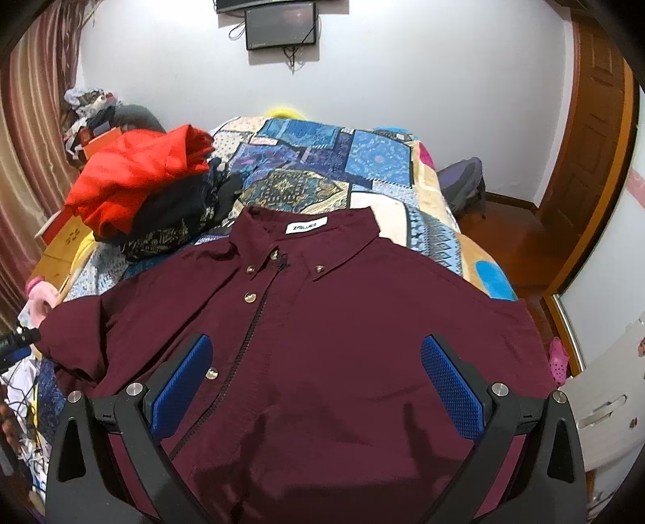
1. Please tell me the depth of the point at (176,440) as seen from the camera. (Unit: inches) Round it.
That's 5 in.
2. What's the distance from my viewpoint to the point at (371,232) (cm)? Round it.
Its depth is about 29 cm.
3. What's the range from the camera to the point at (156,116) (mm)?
Somewhere near 1234 mm.
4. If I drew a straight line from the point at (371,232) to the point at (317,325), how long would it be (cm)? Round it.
It comes to 14 cm.
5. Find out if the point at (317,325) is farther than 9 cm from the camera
Yes.
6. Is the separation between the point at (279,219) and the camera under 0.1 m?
No.
